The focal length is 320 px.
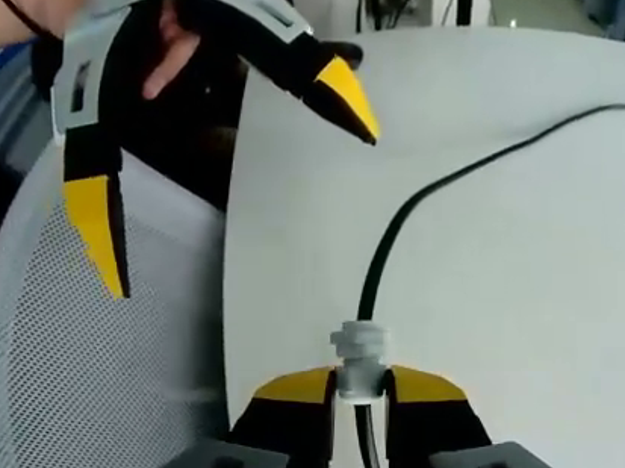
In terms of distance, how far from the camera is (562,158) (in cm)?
25.2

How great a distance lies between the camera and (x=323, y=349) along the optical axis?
221 millimetres

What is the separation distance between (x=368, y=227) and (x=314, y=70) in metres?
0.147

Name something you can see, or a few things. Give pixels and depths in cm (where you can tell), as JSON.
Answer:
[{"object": "gland", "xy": [357, 358], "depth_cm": 11.1}, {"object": "cable", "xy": [419, 197]}, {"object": "mesh chair", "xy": [94, 368]}]

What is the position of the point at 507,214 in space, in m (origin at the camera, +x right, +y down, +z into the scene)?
(0.167, -0.015, 0.239)

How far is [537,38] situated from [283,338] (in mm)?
582

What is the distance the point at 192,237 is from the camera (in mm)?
295

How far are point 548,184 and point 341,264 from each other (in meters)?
0.212

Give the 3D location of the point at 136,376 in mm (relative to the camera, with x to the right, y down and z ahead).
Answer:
(-145, 116, 214)

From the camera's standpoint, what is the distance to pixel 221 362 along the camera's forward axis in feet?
0.840

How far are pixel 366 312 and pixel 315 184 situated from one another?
187 millimetres

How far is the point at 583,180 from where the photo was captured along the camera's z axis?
23.4 cm

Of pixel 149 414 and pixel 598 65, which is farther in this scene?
pixel 598 65

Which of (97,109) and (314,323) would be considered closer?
(97,109)

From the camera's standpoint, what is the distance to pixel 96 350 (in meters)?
0.196

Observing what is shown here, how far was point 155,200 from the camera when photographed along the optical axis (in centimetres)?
26.8

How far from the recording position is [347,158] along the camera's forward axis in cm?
30.3

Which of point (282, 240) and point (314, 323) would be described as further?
point (282, 240)
